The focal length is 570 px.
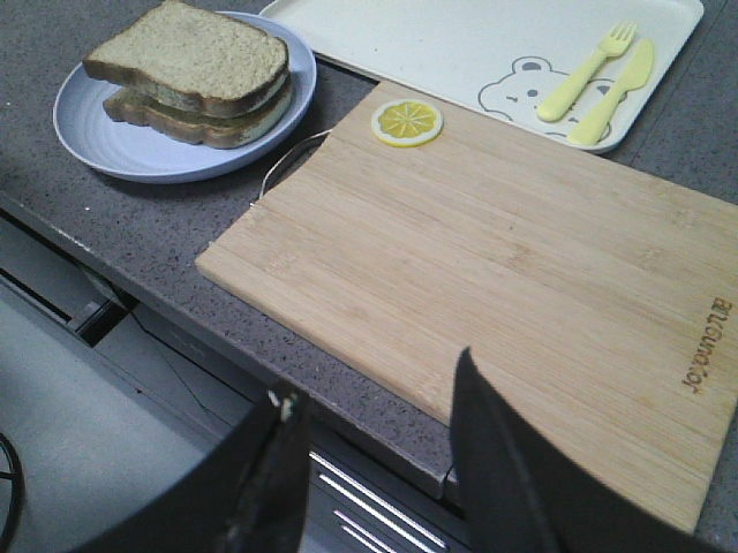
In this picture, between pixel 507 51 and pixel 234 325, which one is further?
pixel 507 51

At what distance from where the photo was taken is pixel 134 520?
0.226ft

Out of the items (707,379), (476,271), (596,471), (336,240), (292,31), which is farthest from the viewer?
(292,31)

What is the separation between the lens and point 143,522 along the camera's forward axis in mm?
68

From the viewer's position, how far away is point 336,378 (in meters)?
0.351

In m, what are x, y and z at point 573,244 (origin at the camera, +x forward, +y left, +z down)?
(0.381, -0.139, -0.012)

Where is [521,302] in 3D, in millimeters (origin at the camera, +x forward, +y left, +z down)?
(358, -98, 25)

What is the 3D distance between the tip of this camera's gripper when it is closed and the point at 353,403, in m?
0.231

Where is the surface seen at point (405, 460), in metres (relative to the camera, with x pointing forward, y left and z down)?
(0.322, -0.023, 0.112)

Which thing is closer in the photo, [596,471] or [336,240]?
[596,471]

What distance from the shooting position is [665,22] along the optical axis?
1.797 ft

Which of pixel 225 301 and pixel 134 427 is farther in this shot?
pixel 134 427

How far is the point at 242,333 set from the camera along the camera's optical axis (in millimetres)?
375

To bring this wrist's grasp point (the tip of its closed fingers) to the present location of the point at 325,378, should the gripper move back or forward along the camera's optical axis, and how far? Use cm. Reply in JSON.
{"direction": "forward", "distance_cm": 23.5}

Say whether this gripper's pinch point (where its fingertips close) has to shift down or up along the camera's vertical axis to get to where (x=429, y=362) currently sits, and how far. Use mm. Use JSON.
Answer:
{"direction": "down", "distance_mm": 27}

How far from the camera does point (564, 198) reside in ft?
1.333

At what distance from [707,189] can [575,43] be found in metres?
0.198

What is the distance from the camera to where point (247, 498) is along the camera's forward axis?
0.074 meters

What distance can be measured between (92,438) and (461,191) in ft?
3.664

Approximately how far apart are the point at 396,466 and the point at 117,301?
40.8 cm

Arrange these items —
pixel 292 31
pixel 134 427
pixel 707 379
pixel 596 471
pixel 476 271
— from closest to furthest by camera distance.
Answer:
pixel 596 471 < pixel 707 379 < pixel 476 271 < pixel 292 31 < pixel 134 427

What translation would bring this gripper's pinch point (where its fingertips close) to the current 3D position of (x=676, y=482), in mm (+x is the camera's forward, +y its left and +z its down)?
(172, -154, 79)

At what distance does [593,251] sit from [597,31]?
11.14 inches

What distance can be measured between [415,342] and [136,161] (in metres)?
0.289

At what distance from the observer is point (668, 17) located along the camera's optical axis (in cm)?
55.1

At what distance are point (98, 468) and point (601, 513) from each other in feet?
4.306

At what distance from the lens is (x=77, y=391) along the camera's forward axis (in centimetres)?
128.7
